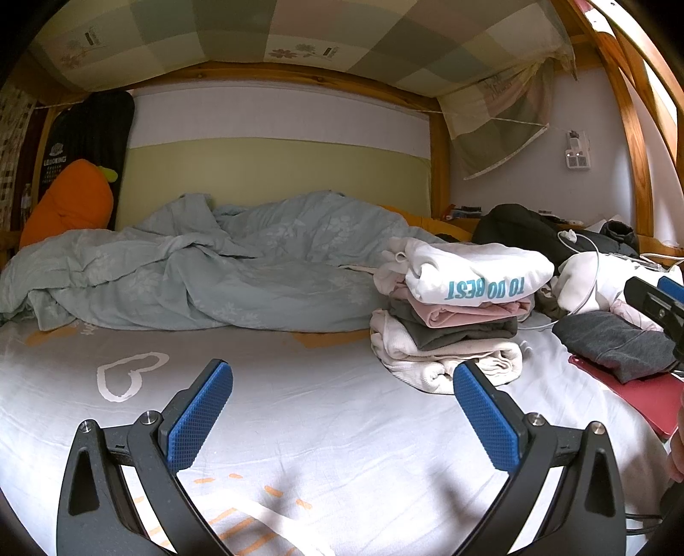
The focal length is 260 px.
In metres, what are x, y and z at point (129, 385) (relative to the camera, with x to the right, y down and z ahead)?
(-0.278, 0.130, 0.244)

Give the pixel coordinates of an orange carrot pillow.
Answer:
[69, 201]

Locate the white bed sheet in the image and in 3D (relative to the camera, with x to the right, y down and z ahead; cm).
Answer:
(325, 411), at (-1.7, 13.4, 26.2)

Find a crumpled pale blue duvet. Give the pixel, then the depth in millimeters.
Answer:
[222, 261], 530 millimeters

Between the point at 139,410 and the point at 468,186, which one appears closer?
the point at 139,410

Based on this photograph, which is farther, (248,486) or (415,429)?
(415,429)

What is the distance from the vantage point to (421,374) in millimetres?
284

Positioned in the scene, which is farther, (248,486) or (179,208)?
(179,208)

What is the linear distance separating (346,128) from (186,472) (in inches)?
47.40

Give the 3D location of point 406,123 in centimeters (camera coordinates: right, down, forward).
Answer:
(31.6, -79.1, 107.1)

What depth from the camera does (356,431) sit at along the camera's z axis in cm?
23.3

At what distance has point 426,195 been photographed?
1188 millimetres

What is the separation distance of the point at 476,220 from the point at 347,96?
0.799 m

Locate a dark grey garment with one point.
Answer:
[616,342]

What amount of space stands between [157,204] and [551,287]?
1329 millimetres

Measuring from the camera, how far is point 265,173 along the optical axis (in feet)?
3.071

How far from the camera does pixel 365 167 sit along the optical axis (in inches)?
41.78

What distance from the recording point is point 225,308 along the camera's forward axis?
0.427 m

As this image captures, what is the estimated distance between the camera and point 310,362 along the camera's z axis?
356 millimetres

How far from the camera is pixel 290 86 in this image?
872 millimetres

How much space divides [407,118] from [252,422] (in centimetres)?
133.7
